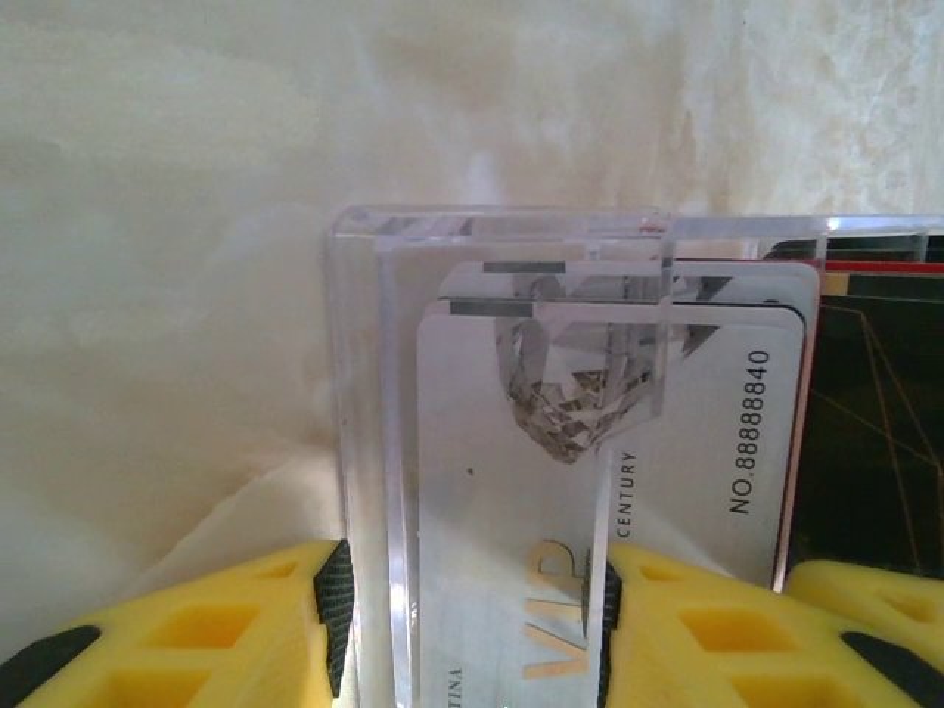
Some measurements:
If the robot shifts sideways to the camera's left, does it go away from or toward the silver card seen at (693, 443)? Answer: Away from.
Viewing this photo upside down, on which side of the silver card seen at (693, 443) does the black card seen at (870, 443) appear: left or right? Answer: Left.
